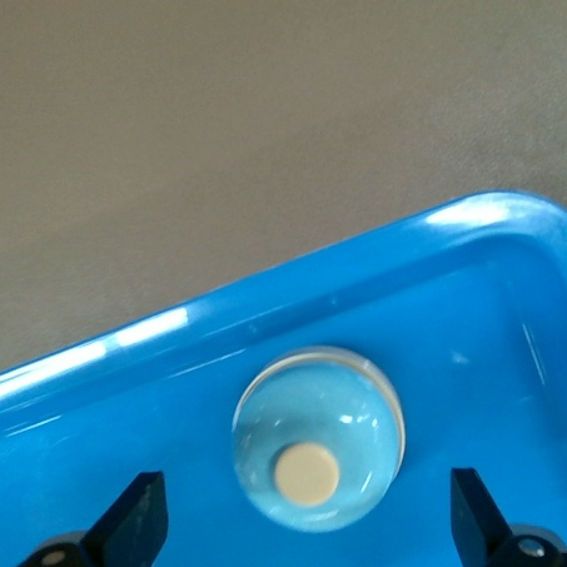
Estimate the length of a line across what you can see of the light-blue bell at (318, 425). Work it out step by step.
Actual span ≈ 6.4 cm
Edges: (318, 346), (318, 532)
Span in the image = 532 − 346 = 186 px
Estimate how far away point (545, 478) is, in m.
0.185
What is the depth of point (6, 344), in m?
0.198
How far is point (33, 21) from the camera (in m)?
0.185
